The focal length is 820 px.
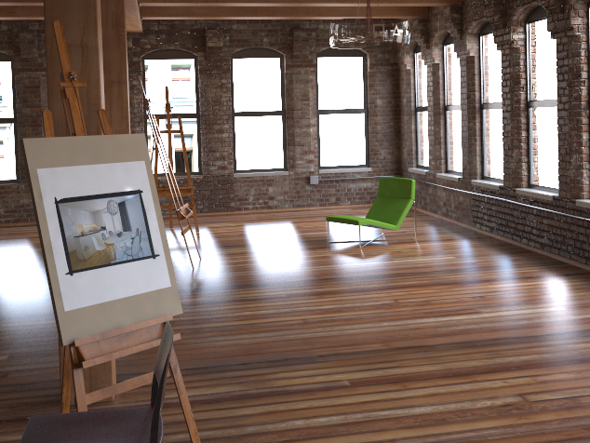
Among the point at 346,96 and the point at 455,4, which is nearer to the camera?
the point at 455,4

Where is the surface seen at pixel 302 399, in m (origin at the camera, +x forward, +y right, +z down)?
(4.86, 0.05, 1.02)

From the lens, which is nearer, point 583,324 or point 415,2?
point 583,324

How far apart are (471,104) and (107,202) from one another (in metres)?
7.98

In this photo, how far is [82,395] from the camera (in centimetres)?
383

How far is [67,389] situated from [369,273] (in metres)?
4.58

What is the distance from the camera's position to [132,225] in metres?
4.18

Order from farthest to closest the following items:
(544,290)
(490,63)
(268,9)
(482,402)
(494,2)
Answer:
(268,9) → (490,63) → (494,2) → (544,290) → (482,402)

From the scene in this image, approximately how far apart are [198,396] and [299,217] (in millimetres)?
8521

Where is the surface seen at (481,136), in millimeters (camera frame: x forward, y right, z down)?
(11179, 2572, -1169)

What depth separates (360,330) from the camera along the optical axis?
630 centimetres

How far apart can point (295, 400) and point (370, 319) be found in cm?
189

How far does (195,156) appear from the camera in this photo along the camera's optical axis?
14.2 m

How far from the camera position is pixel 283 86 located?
46.9 feet

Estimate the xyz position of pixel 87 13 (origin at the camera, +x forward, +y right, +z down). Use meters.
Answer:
(4.70, -1.18, -1.19)

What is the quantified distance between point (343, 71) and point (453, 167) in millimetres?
3179

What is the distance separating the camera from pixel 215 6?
35.4ft

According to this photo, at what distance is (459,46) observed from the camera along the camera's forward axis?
11.3 m

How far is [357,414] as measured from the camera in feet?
15.0

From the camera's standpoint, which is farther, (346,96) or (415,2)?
(346,96)

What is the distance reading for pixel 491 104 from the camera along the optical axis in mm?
10757

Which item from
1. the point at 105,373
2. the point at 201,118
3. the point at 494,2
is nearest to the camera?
the point at 105,373

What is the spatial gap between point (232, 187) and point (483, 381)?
9.59 m
